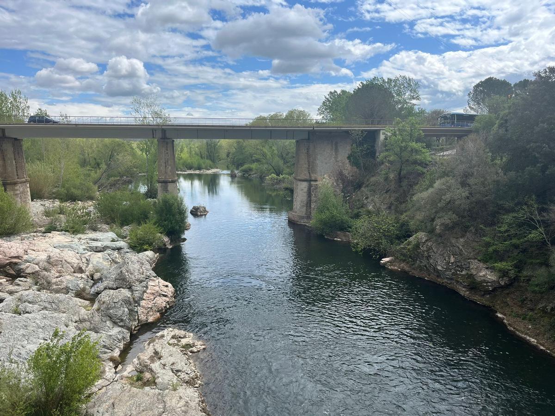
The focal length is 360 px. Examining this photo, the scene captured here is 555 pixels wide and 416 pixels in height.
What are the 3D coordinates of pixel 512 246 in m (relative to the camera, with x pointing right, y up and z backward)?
(16.51, -2.68, -25.58)

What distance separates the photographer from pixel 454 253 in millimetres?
29266

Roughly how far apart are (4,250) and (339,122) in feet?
163

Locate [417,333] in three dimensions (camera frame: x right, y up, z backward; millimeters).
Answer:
(8599, -7664, -22281)

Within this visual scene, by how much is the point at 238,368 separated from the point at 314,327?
6.10m

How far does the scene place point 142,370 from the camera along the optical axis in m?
17.8

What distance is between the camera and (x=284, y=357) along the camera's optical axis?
64.8 feet

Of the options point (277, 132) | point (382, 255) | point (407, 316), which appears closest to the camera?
point (407, 316)

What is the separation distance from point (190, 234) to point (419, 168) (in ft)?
93.1

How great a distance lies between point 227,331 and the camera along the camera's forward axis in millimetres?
22484

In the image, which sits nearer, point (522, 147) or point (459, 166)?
point (522, 147)

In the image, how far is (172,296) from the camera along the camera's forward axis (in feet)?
87.9

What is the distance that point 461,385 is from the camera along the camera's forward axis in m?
17.5

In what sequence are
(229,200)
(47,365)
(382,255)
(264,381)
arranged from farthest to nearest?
(229,200), (382,255), (264,381), (47,365)

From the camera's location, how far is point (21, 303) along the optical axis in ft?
67.1

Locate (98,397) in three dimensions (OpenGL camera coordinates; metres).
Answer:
(-7.35, -7.79, -14.92)

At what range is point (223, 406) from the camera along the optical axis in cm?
1609

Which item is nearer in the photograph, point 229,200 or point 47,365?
point 47,365

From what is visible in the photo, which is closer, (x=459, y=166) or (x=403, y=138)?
(x=459, y=166)

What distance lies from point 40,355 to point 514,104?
3271 cm

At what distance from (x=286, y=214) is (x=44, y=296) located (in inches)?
1543

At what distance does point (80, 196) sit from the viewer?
2149 inches

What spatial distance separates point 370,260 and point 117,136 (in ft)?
114
